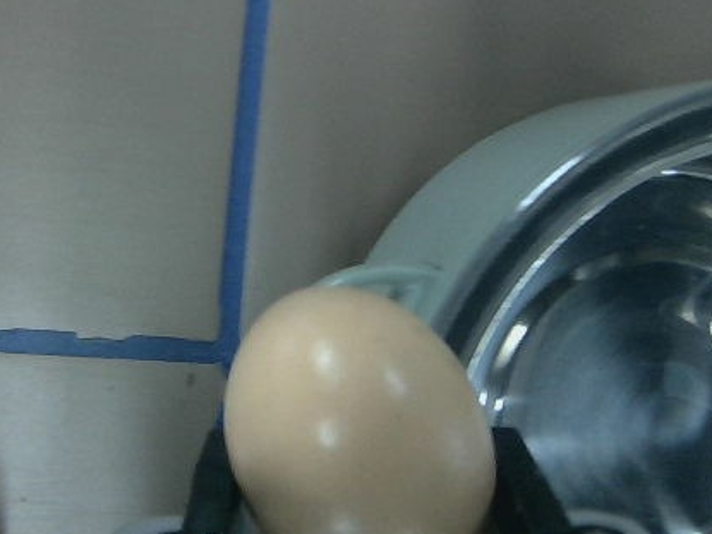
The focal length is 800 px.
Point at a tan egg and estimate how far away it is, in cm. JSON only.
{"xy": [359, 438], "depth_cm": 13.0}
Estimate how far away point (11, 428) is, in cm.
32.6
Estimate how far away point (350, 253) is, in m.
0.34
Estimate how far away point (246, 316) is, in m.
0.33
